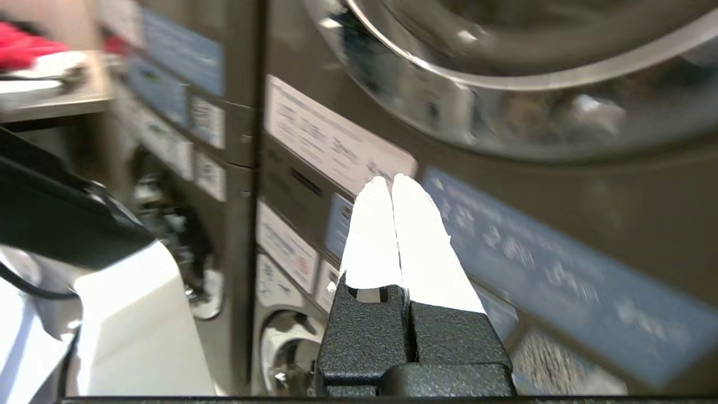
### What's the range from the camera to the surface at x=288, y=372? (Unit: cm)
90.0

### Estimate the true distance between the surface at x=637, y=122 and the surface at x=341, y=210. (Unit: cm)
35.8

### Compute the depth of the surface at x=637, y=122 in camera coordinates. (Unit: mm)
276

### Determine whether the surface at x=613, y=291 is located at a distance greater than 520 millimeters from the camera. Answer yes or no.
no

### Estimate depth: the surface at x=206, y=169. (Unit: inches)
33.4

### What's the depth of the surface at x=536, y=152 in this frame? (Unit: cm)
32.7

